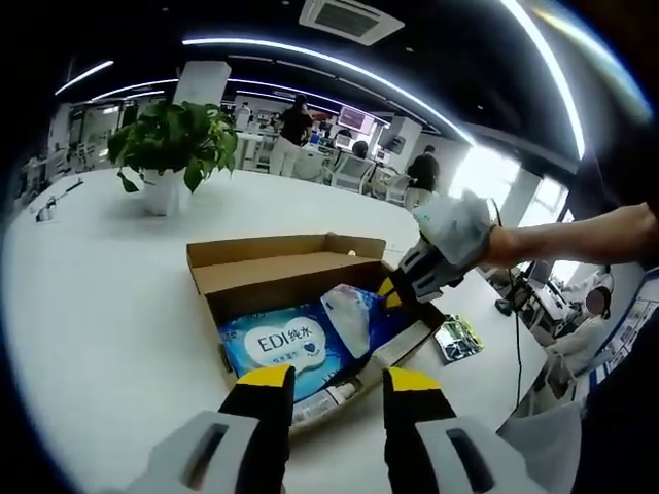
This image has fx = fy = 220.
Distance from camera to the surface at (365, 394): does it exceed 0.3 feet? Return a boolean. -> true
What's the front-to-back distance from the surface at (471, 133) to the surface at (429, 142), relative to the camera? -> It's 4.4 feet deeper.
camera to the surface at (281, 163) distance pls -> Approximately 8.0 feet.
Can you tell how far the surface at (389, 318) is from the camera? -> 1.0 feet or so.
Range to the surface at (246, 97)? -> I'd say 14.3 feet.
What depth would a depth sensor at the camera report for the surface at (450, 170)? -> 14.7 feet from the camera.
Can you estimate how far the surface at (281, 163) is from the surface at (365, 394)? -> Somewhere around 9.0 feet.
